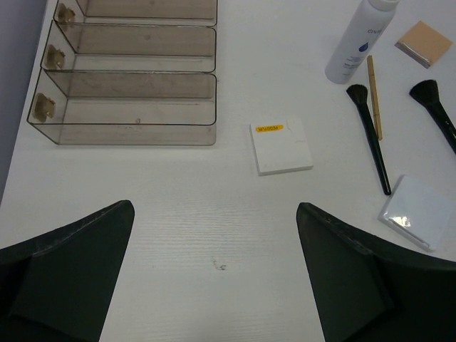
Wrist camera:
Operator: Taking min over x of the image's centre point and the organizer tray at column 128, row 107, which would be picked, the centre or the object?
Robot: the object
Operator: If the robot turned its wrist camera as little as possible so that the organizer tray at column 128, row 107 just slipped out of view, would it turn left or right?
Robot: right
